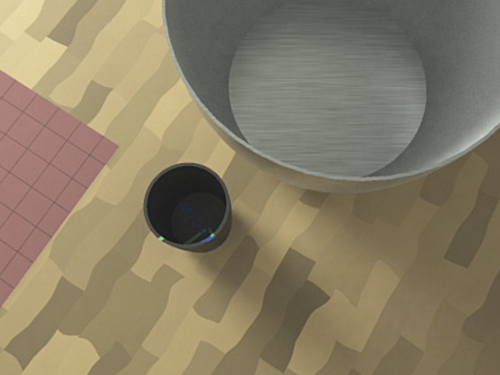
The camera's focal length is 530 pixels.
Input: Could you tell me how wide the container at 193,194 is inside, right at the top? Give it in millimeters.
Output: About 39 mm.
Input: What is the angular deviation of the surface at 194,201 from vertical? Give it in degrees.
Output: About 90 deg.
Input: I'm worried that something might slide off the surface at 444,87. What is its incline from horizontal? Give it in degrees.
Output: About 72 deg.
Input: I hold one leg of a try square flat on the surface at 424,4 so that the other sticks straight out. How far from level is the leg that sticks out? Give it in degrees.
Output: About 17 deg.
